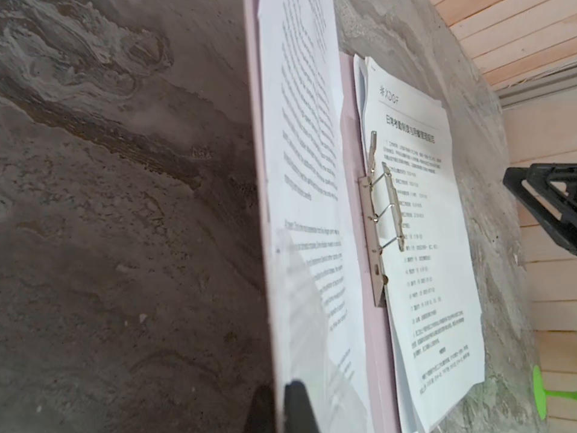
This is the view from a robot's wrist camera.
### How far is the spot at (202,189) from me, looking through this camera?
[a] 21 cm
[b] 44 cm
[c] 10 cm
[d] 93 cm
a

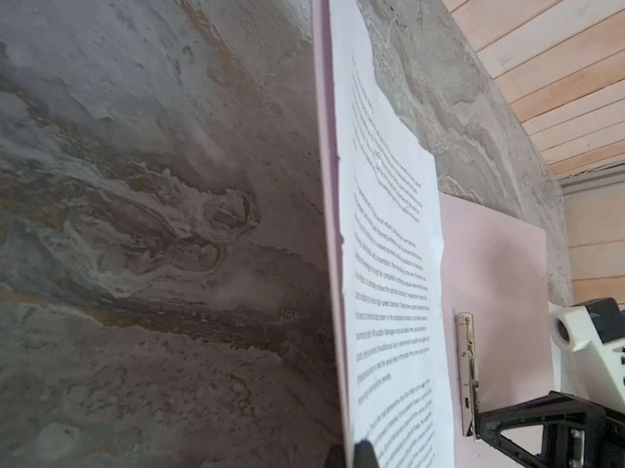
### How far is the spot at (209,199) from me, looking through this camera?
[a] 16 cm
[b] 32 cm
a

